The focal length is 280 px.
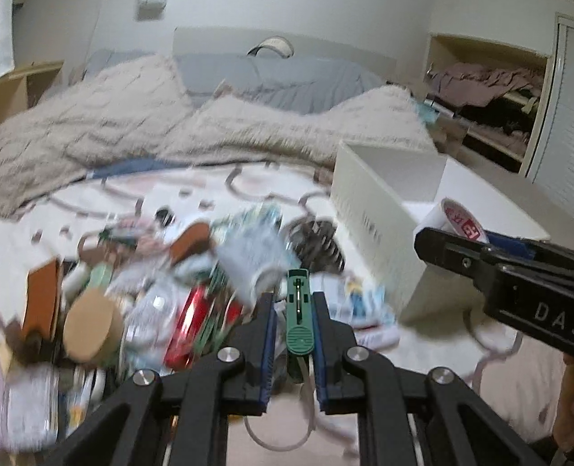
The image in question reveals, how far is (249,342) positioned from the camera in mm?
84

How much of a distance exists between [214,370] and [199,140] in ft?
1.95

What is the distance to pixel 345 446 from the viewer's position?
17.0cm

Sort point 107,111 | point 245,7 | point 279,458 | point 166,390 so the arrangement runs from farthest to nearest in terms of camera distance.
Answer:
1. point 245,7
2. point 107,111
3. point 279,458
4. point 166,390

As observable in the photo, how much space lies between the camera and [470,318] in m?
0.29

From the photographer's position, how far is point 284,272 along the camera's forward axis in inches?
11.91

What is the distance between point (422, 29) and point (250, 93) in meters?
1.20

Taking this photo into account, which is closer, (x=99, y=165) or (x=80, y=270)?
(x=80, y=270)

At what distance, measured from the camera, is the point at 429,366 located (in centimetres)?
23.5

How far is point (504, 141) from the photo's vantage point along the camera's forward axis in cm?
99.5

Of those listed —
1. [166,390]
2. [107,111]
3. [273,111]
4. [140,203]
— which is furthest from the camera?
[273,111]

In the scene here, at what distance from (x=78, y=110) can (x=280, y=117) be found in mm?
546

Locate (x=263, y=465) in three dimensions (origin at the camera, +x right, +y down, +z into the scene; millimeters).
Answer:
(-18, 176, 153)

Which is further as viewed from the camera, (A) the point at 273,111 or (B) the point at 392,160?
(A) the point at 273,111

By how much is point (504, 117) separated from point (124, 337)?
1.64m

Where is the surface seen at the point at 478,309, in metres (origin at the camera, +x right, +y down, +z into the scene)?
(0.261, 0.106, 0.303)

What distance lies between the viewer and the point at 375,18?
1072mm

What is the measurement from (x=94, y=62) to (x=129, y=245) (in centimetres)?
81.6

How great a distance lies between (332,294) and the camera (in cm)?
29.5

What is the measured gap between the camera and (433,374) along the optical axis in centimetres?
6.0

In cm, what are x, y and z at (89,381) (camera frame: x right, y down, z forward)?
(-15.8, 11.9, 15.5)

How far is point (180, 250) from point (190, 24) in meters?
1.13

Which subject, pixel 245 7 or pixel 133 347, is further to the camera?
pixel 245 7
